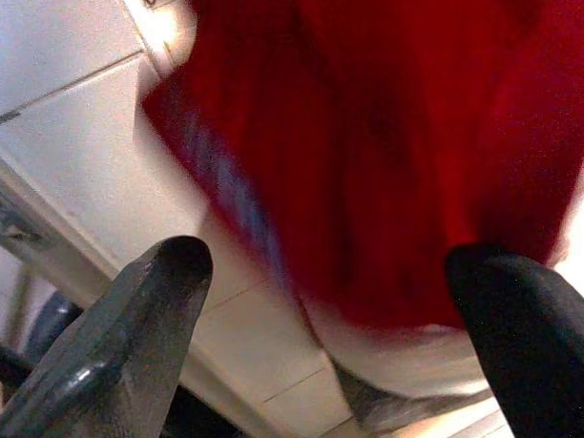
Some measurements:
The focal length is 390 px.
(1) What is the distance between the camera and the spot at pixel [91, 18]? I need it in metres. No need to be exact. Tell me briefly.
Solution: Around 0.24 m.
(2) Pick the farther one: the spot at pixel [135, 233] or the spot at pixel [137, 285]. Tell me briefly.
Solution: the spot at pixel [135, 233]
(3) Is it the spot at pixel [553, 413] or the spot at pixel [233, 313] that's closer to the camera? Answer in a sentence.
Solution: Pretty sure it's the spot at pixel [553, 413].
(4) dist the spot at pixel [553, 413] to the spot at pixel [91, 18]? I need it in metres. No need to be exact. Answer in a sentence.
Solution: My estimate is 0.29 m.
